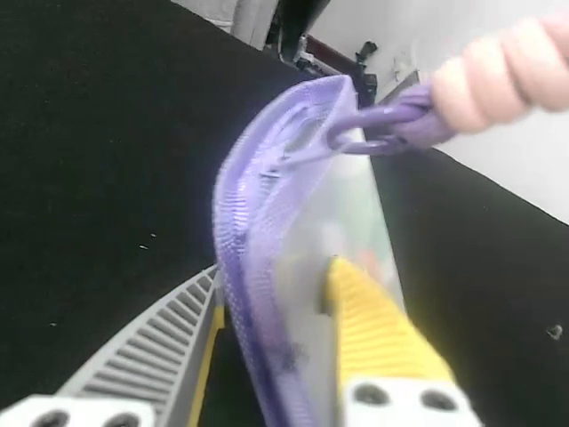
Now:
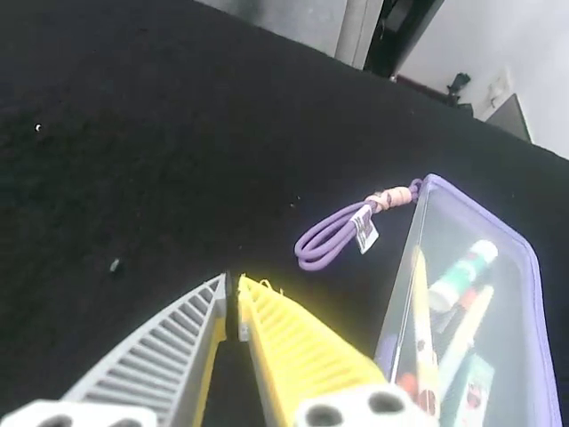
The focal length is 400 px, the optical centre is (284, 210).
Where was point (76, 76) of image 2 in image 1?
out of view
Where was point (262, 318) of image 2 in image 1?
moved
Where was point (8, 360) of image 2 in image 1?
out of view
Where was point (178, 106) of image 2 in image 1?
out of view
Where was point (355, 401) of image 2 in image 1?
on the gripper
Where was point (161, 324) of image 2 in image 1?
on the gripper
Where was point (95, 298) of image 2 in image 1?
out of view
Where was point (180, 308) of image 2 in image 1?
on the gripper
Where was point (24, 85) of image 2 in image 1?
out of view
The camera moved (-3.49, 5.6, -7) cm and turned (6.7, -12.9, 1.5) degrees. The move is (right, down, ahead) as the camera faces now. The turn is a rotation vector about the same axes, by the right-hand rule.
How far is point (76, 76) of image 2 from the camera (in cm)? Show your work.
In image 1: out of view, so can't triangulate
Estimated depth ≈ 36.0 cm
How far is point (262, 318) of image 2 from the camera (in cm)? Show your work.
In image 1: it moved, so can't triangulate
Estimated depth ≈ 11.1 cm
